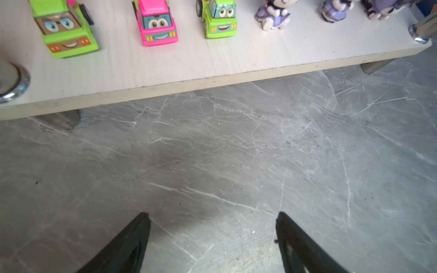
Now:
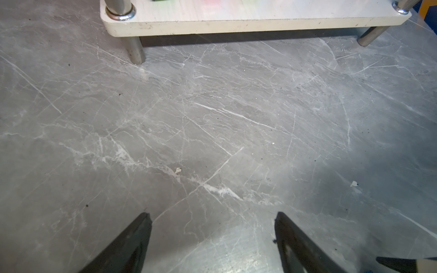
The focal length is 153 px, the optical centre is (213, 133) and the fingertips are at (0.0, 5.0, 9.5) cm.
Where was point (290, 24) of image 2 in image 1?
[278, 72]
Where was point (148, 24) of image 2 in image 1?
[50, 102]
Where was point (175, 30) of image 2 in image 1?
[102, 101]
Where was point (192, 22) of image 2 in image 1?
[126, 91]
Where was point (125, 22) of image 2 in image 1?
[8, 105]
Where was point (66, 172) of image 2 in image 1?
out of view
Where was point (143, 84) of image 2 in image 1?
[74, 161]
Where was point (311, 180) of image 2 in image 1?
out of view
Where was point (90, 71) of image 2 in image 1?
out of view
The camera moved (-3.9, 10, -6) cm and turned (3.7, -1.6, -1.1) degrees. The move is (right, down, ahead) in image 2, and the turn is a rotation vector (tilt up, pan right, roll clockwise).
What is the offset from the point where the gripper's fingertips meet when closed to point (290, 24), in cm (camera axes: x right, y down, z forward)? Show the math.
Same point in image 1: (278, 72)
Lens distortion: small, but non-square pixels can throw off triangulation
Depth ≈ 22.1 cm
Right of the camera ≈ 11.2 cm
Down from the camera ≈ -14.8 cm
From the fingertips = (right, down, depth) - fingertips = (11.2, -14.8, 22.1) - (0.0, 5.0, 9.5) = (11.2, -19.8, 12.6) cm
Between the fingers? no
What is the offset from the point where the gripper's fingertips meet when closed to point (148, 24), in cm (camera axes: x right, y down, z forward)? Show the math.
Same point in image 1: (50, 102)
Lens distortion: small
Without the rotation = (50, 102) rotated by (-3.7, 1.6, 1.1) degrees = (61, 110)
Disparity in x = 61 - 148 = -87 px
Pixels from centre = 61 - 213 = -152 px
Depth = (focal length * move right - pixels from centre * move ahead) / disparity = (153 * (-3.9) - (-152) * (-6)) / (-87) = (-596.7 - 912) / (-87) = -1508.7 / (-87) = 17.3 cm
Right of the camera ≈ -7.4 cm
Down from the camera ≈ -11.6 cm
From the fingertips = (right, down, depth) - fingertips = (-7.4, -11.6, 17.3) - (0.0, 5.0, 9.5) = (-7.4, -16.6, 7.8) cm
Between the fingers? no
